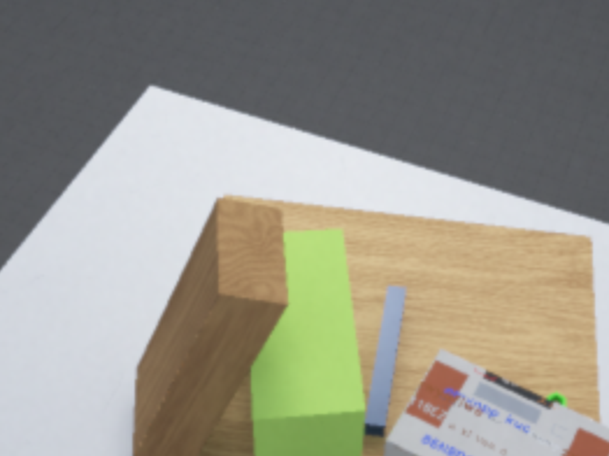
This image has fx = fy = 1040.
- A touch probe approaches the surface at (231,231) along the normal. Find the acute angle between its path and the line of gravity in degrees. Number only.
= 20
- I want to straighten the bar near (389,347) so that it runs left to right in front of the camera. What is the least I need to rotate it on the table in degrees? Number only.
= 79
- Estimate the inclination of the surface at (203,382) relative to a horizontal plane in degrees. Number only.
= 90
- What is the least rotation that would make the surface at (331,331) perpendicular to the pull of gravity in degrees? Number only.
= 0
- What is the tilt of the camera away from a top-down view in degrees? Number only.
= 41
